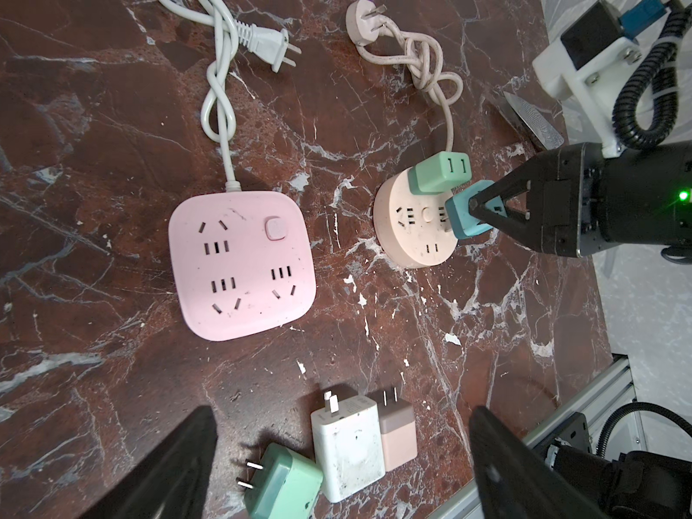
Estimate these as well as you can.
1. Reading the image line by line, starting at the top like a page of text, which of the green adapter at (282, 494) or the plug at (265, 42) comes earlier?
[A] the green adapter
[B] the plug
[B] the plug
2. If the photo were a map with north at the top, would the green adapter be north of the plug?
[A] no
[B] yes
[A] no
